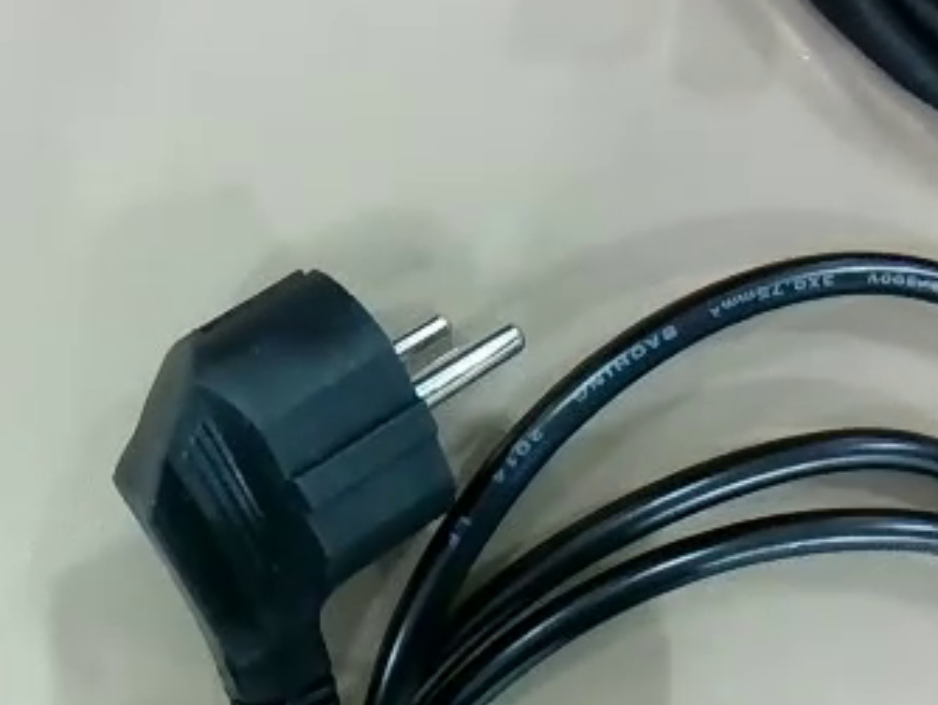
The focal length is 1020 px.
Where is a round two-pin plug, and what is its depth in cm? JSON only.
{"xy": [296, 456], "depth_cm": 12.0}
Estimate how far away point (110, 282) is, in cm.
14.6
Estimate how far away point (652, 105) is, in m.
0.143
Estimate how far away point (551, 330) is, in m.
0.149
